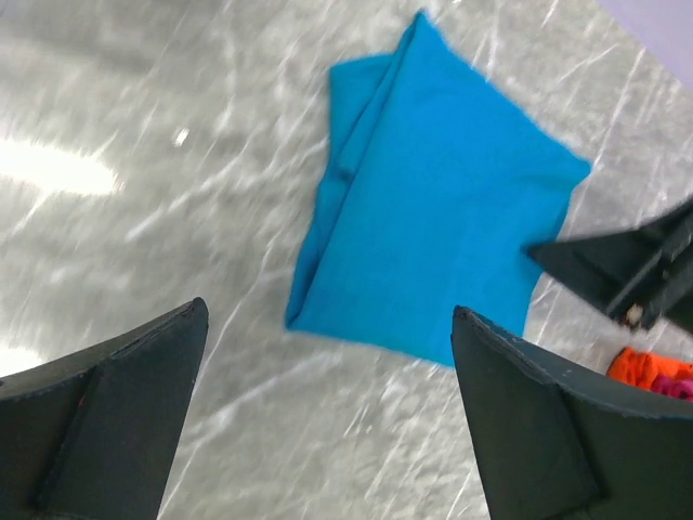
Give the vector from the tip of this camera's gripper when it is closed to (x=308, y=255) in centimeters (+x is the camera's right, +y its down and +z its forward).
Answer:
(-2.0, -2.3, 14.6)

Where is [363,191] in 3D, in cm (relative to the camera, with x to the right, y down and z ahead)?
(1.3, -5.2, 31.0)

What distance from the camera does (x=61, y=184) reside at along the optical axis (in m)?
0.222

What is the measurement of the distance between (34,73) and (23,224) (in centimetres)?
7.7

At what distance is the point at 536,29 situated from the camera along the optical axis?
0.390 metres

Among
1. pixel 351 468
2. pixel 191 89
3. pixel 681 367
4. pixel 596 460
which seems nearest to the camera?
pixel 596 460

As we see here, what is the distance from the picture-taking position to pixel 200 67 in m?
0.251

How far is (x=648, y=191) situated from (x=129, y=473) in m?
0.614

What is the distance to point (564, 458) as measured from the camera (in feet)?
0.236

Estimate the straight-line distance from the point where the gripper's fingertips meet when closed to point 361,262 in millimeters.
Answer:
168

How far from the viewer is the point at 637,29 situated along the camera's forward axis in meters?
0.461

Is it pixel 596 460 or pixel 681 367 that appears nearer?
pixel 596 460

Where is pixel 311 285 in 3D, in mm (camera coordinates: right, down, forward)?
(-24, 16, 298)

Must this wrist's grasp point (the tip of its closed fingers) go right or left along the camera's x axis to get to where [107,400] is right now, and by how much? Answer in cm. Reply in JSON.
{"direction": "left", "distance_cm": 4.4}

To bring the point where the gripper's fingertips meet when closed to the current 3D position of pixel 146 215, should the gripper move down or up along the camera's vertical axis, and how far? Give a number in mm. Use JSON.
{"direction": "up", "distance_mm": 45}

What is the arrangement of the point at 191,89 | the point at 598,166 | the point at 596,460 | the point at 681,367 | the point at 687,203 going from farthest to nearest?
1. the point at 681,367
2. the point at 598,166
3. the point at 687,203
4. the point at 191,89
5. the point at 596,460

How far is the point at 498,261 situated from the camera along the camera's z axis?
0.376m

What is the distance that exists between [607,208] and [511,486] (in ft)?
1.568

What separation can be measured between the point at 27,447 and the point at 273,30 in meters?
0.270

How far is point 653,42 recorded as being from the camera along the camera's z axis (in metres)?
0.476

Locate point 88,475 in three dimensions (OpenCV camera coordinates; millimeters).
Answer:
(-50, 42, 82)

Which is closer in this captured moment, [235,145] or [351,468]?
[235,145]

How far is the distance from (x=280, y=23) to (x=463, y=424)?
0.364 meters

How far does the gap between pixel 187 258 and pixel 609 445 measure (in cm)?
24.1

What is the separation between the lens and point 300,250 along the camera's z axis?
295mm

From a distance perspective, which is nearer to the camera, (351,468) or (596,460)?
(596,460)

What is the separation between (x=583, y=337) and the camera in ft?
1.574
